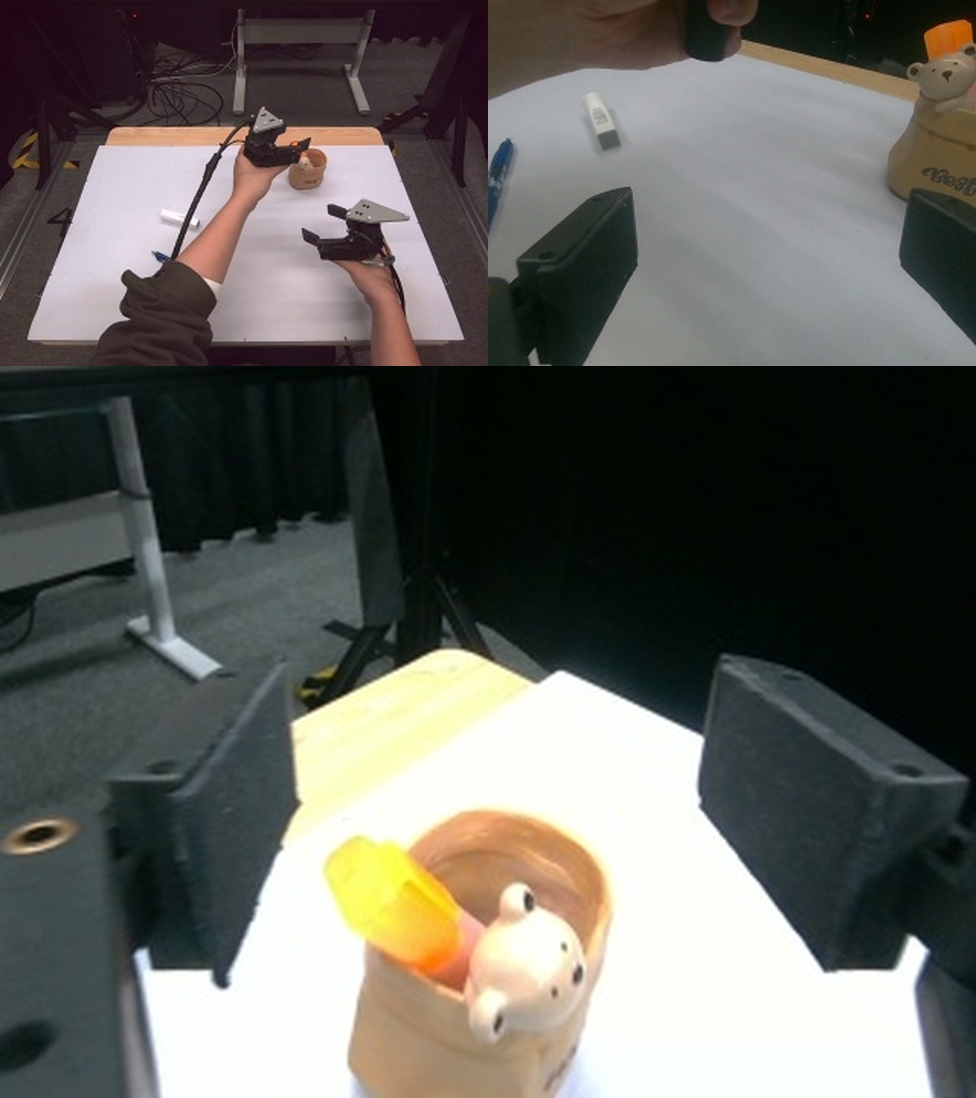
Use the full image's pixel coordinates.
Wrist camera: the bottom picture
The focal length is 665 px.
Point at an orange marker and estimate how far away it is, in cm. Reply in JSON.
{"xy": [395, 904], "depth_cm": 15.7}
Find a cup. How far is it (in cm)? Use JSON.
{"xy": [418, 1044], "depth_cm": 18.1}
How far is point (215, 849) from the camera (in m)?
0.081
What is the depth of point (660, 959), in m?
0.273
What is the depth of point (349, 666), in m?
1.458
